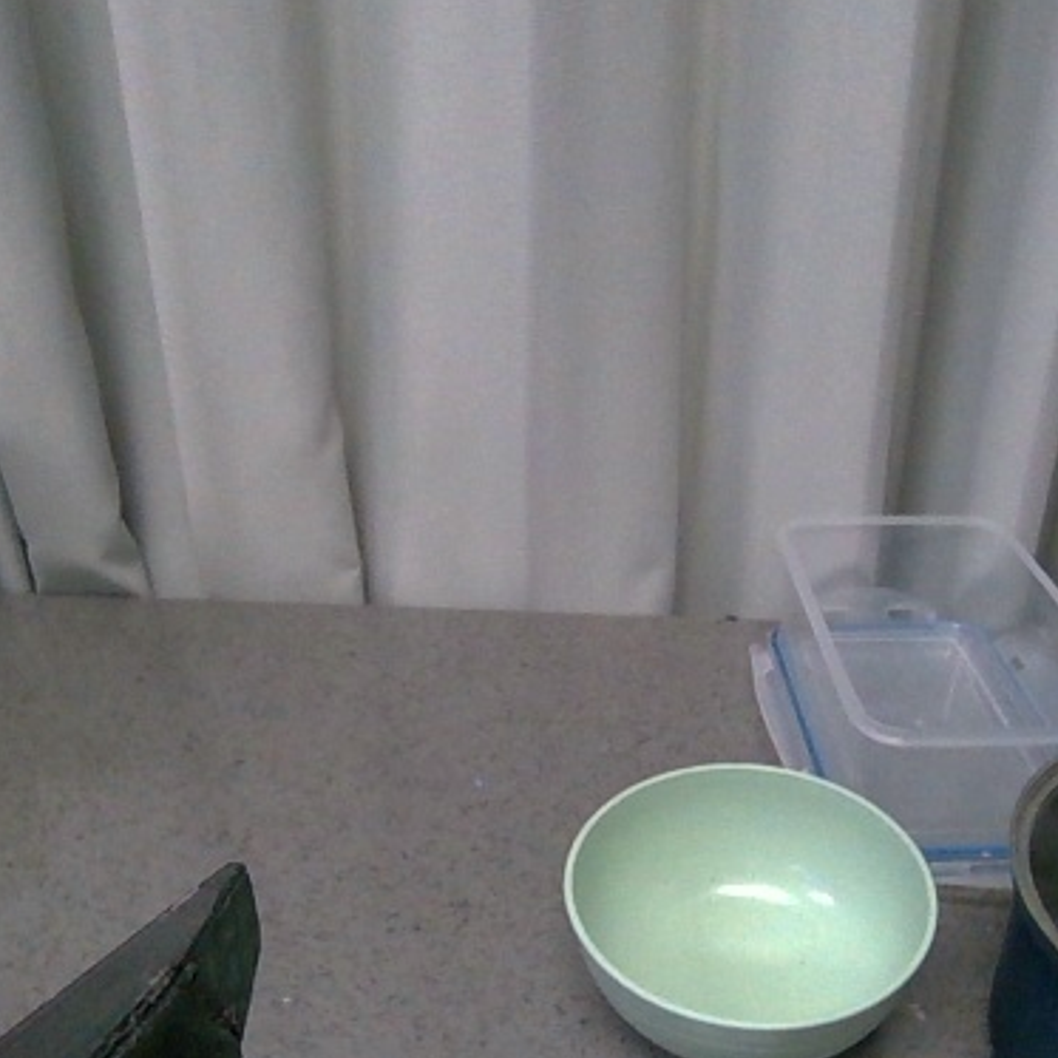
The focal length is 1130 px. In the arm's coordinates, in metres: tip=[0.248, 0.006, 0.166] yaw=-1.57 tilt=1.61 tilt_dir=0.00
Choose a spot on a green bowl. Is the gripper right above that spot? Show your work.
Green bowl: at (750, 900)
Where the gripper would land: below the image
Gap right in the image ≈ 0.046 m
Gap up in the image ≈ 0.290 m
Image right, in the arm's axes = (cos(yaw), sin(yaw)) = (cos(-1.57), sin(-1.57)) = (0.001, -1.000)
Image up, in the arm's axes = (-sin(yaw), cos(yaw)) = (1.000, 0.001)
Move = gap right × image right + gap up × image up = 0.046 × (0.001, -1.000) + 0.290 × (1.000, 0.001) = (0.290, -0.046) m
New position = tip + move = (0.248, 0.006) + (0.290, -0.046) = (0.538, -0.040) m
Length of the move = √(0.290² + (-0.046)²) = 0.294 m
Lined up (within 0.02 m)? 0.294 ≥ 0.02, so no
